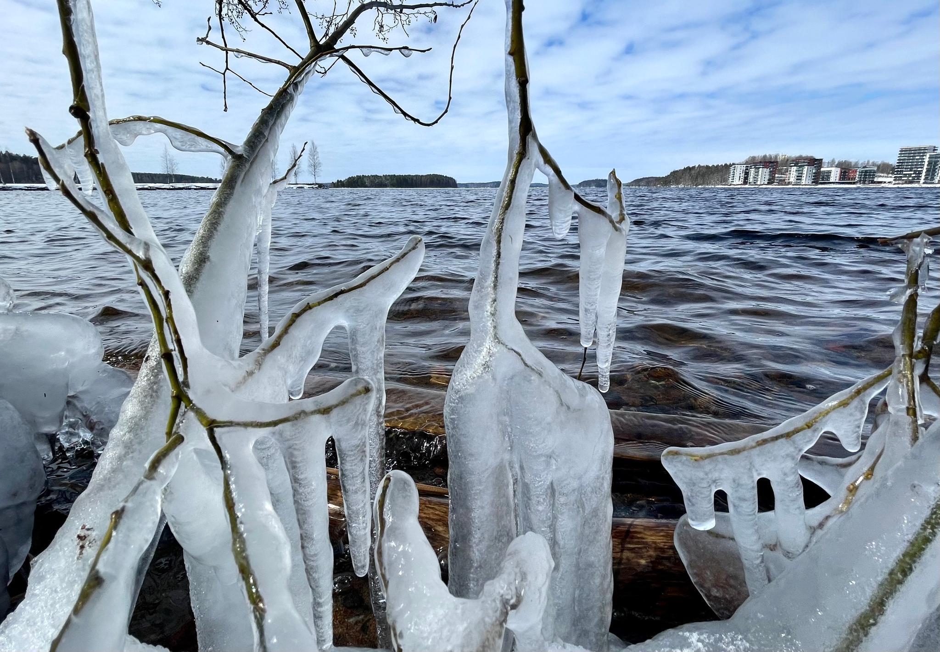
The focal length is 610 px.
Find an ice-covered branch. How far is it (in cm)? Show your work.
Pixel: (772, 466)
Endpoints: (696, 528), (888, 377)
Size in the image = sqrt((888 - 696)^2 + (528 - 377)^2) = 244 px
Physical size ≈ 34.1 cm
Distance = focal length * physical size / size in the image = 610 * 34.1 / 244 = 85.2 cm
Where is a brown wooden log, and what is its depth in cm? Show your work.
Pixel: (635, 567)
Endpoints: (330, 511), (713, 615)
Size in the image = sqrt((713 - 330)^2 + (615 - 511)^2) = 397 px
Physical size ≈ 72.5 cm
Distance = focal length * physical size / size in the image = 610 * 72.5 / 397 = 111.4 cm
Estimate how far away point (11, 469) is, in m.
1.203
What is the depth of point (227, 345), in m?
0.883
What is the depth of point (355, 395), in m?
0.699
